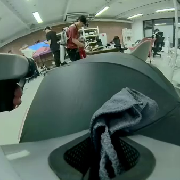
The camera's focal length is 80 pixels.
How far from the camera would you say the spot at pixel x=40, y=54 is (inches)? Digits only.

173.1

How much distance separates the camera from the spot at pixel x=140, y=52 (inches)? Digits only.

30.1

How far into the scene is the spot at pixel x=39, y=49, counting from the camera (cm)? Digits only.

426.0

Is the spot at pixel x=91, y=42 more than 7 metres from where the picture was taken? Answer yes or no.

No

